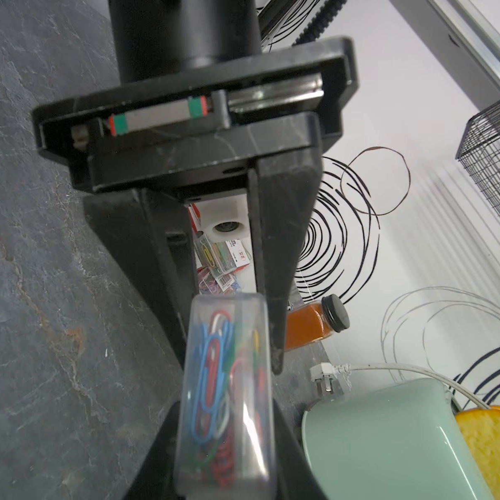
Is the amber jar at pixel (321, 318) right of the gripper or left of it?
My answer: right.
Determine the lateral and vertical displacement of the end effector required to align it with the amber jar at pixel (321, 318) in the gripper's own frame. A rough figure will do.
Go 12 cm to the right and 14 cm down.
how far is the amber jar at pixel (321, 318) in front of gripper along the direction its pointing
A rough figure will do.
21 cm ahead.
